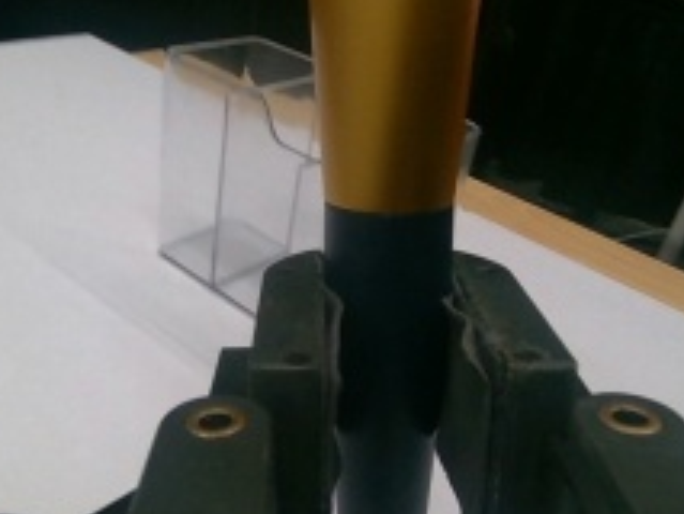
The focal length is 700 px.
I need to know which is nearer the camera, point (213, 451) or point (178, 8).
point (213, 451)

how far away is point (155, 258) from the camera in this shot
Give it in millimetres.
345 millimeters

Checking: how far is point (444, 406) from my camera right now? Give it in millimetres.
93 millimeters

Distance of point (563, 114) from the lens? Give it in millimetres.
2084 millimeters

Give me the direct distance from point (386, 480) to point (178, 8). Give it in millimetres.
1582 millimeters

